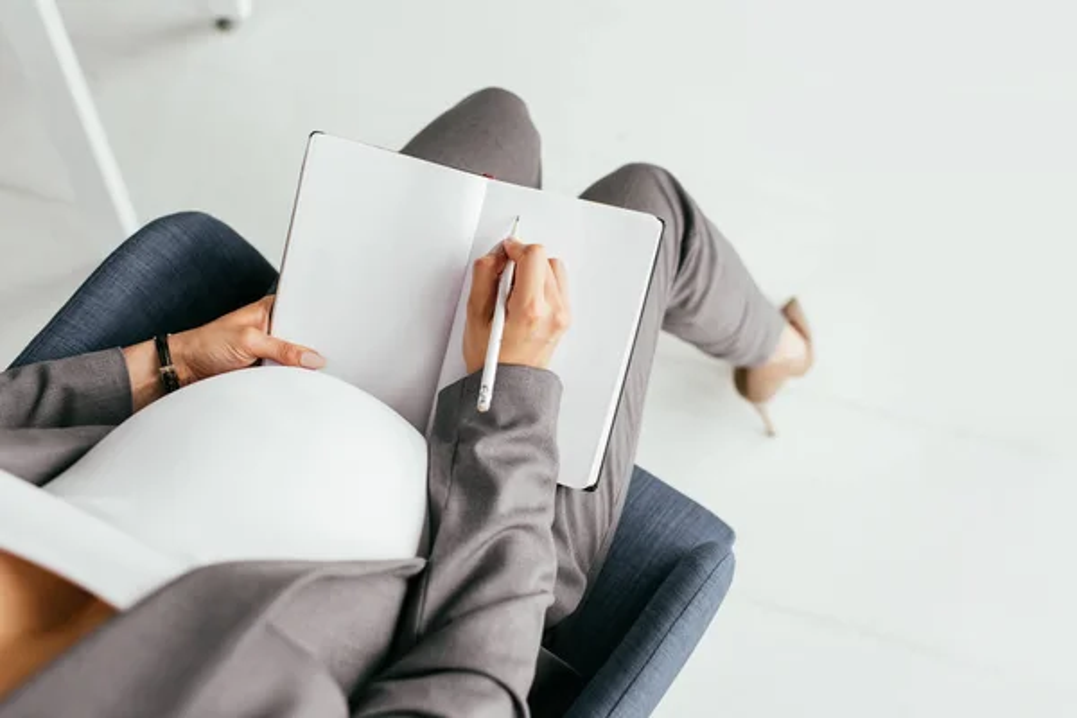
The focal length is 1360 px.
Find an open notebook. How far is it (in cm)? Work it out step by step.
Position in the image: (422, 284)
Edge pixels: (289, 230), (634, 338)
Size in pixels = sqrt((634 - 289)^2 + (338 - 230)^2) = 362 px
Real size: about 29.2 cm
Depth = focal length * real size / size in pixels = 1360 * 29.2 / 362 = 109.7 cm
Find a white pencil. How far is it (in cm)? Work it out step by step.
Position in the image: (498, 329)
Edge pixels: (483, 410), (517, 216)
Size in pixels = sqrt((517 - 483)^2 + (410 - 216)^2) = 197 px
Real size: about 14.9 cm
Depth = focal length * real size / size in pixels = 1360 * 14.9 / 197 = 102.9 cm
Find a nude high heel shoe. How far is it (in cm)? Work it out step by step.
Position in the image: (774, 370)
Edge pixels: (754, 406), (803, 309)
Size in pixels = sqrt((803 - 754)^2 + (406 - 309)^2) = 109 px
Real size: about 12.0 cm
Depth = focal length * real size / size in pixels = 1360 * 12.0 / 109 = 149.7 cm
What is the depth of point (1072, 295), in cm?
161.2
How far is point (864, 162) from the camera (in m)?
1.644
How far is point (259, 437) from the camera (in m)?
0.956
